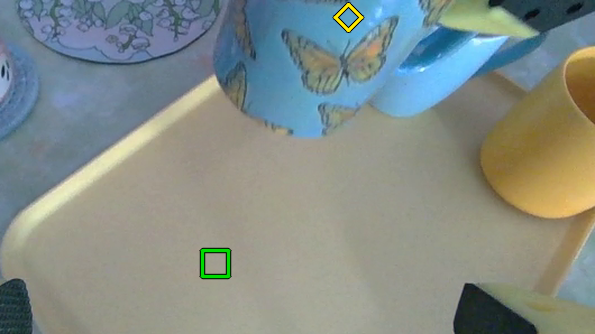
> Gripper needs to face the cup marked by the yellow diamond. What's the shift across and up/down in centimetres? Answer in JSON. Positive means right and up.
{"right_cm": 3.7, "up_cm": 3.4}
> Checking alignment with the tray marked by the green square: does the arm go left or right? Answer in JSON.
{"result": "left"}
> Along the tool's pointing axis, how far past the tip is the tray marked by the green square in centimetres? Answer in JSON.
{"result_cm": 13.5}
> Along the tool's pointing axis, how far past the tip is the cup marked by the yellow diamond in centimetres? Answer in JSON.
{"result_cm": 9.1}
